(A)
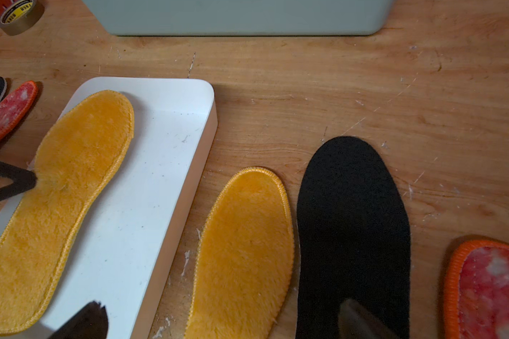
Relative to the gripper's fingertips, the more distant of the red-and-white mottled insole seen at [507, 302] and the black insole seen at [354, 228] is the red-and-white mottled insole.
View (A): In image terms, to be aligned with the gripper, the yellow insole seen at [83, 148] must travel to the right.
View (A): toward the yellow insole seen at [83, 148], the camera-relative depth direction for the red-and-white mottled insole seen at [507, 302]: farther
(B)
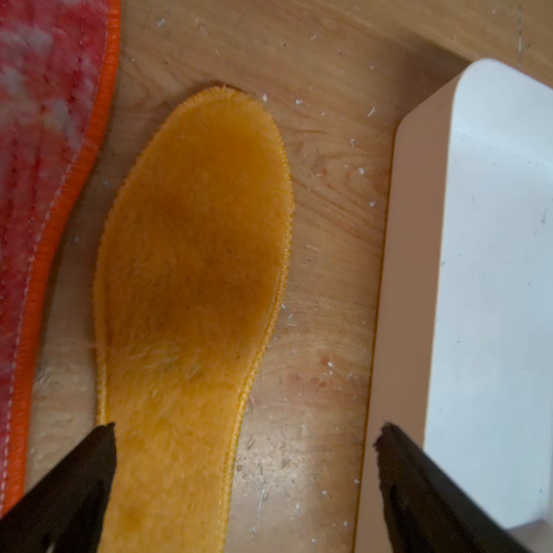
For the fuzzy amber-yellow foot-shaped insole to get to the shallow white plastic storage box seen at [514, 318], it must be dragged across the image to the right.
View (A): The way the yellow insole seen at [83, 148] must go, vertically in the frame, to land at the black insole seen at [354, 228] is down.
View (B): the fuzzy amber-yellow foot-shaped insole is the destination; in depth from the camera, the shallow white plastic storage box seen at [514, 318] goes closer
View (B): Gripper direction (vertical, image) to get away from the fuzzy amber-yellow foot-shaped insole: down.
